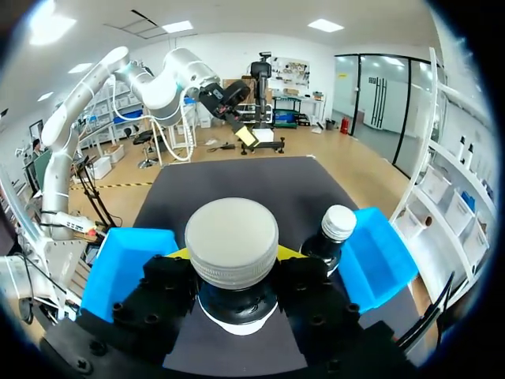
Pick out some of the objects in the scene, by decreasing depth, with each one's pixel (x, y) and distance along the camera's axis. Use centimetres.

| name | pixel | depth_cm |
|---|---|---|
| white plastic bin | [204, 122] | 375.3 |
| red fire extinguisher | [345, 122] | 350.1 |
| white pegboard | [286, 73] | 348.4 |
| blue plastic bin | [138, 113] | 320.2 |
| white plastic bin | [117, 155] | 238.7 |
| black stool | [144, 136] | 213.0 |
| black tripod | [260, 71] | 196.8 |

